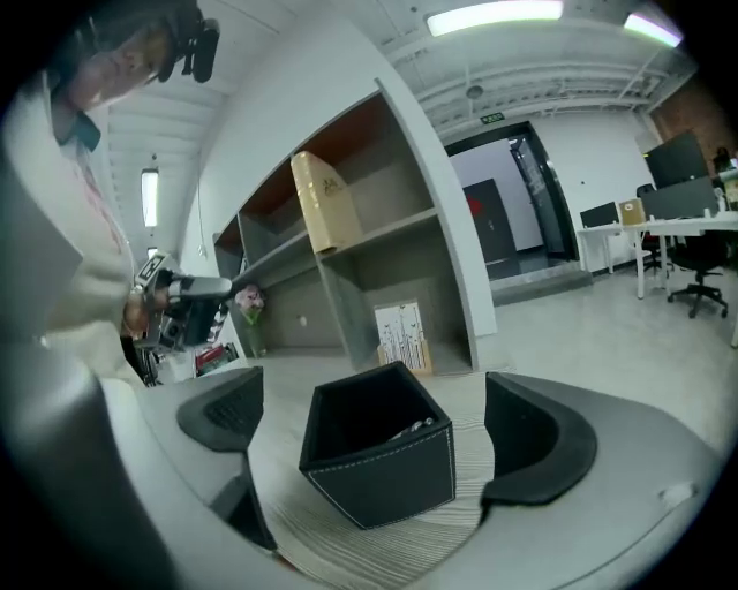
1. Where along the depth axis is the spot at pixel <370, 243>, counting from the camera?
34.4 centimeters
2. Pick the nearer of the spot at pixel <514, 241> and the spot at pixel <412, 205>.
the spot at pixel <412, 205>
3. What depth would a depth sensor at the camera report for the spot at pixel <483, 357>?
27.8 centimeters
